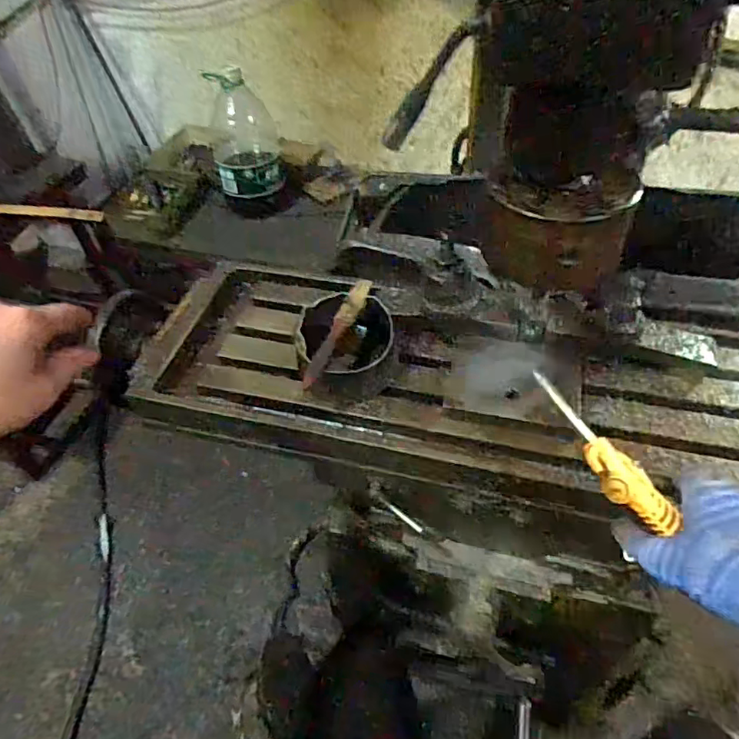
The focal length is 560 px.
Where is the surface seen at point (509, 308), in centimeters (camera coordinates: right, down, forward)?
(14.8, -6.5, 59.5)

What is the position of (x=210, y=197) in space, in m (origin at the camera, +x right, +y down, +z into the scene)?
(-0.512, -0.554, 1.807)

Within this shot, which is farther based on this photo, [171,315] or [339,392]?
[171,315]

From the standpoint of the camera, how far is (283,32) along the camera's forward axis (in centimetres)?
169.7

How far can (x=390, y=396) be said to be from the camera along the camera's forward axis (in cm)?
59.6

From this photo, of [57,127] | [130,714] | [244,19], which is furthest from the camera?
[57,127]

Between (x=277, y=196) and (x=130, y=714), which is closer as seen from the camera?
(x=130, y=714)

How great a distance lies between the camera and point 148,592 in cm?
57.6

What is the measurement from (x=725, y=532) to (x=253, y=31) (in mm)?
1856

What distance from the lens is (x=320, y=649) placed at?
2.189 feet

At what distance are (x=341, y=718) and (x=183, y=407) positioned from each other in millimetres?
401

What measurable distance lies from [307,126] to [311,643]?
1.681m

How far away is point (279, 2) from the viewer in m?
1.639

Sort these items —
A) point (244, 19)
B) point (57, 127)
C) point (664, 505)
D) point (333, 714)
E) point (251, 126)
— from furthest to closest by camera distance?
point (57, 127) → point (244, 19) → point (251, 126) → point (333, 714) → point (664, 505)

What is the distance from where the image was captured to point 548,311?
58.9 centimetres

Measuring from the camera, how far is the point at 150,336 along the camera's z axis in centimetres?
68.5

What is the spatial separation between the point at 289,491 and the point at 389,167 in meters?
1.468

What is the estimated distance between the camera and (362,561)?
70.3cm

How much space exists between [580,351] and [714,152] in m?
1.306

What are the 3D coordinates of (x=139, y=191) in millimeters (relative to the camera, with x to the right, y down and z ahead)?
(-677, -523, 1656)

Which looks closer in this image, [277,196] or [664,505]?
[664,505]

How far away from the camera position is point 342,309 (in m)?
0.596

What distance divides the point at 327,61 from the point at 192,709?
1728 millimetres
